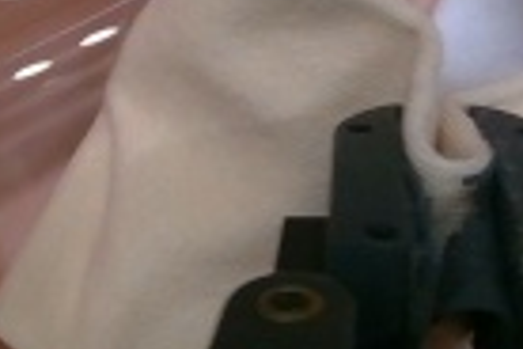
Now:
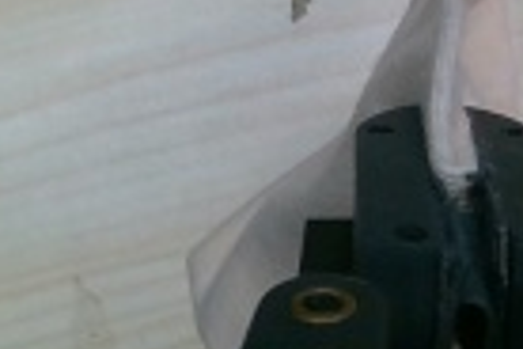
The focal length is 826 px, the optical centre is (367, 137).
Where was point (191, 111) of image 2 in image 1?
out of view
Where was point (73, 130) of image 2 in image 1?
out of view
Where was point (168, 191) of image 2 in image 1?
out of view
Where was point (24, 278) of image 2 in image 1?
out of view
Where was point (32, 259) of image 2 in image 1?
out of view
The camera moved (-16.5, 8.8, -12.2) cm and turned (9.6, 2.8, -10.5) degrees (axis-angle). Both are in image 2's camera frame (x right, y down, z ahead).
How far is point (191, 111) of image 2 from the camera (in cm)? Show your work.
Same point in image 1: out of view, so can't triangulate
Depth by eye ≈ 23.8 cm
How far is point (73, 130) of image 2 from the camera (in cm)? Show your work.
Same point in image 1: out of view, so can't triangulate
Depth by eye ≈ 23.4 cm
